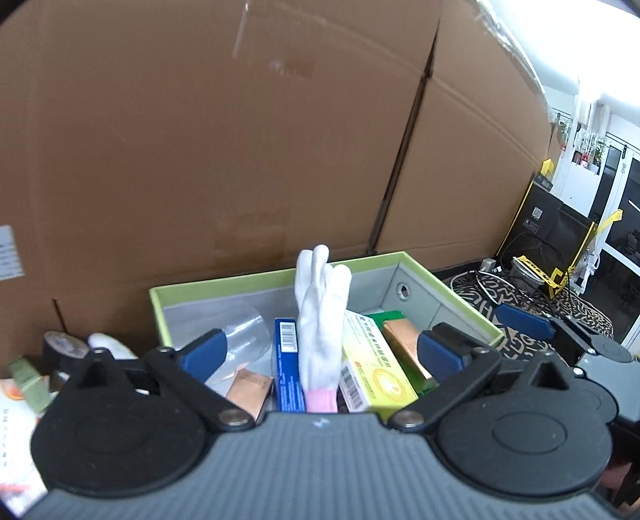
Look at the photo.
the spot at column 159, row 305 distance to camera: 19.0 centimeters.
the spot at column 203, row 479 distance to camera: 3.8 centimeters.
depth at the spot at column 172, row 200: 18.9 centimeters.
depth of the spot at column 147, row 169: 16.5 centimeters.
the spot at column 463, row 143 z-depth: 36.2 centimeters.
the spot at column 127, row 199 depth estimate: 16.7 centimeters.
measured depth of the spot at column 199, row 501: 3.4 centimeters.
